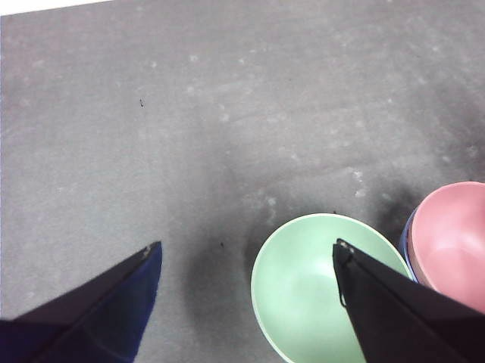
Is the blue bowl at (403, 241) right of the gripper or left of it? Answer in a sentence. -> Relative to the gripper, the blue bowl at (403, 241) is on the right.
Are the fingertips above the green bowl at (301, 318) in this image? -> Yes.
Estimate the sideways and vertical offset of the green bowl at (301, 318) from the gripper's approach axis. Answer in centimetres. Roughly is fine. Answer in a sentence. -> To line the gripper up with the green bowl at (301, 318) in its own frame, it should move 6 cm to the right and 19 cm down.
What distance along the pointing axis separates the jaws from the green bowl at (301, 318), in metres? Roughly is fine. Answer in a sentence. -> Ignoring sideways offset, the green bowl at (301, 318) is ahead of the fingertips along the gripper's pointing direction by 0.18 m.
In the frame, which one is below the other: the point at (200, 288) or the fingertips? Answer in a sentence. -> The point at (200, 288) appears below the fingertips in the frame.
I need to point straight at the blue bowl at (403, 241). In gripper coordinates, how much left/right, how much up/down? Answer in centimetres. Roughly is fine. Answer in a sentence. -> To line the gripper up with the blue bowl at (403, 241) in its own frame, it should move 16 cm to the right and 11 cm down.
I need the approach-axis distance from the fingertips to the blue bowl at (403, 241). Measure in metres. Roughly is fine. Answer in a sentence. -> The blue bowl at (403, 241) lies ahead of the gripper tips, along the gripper axis, by 0.20 m.
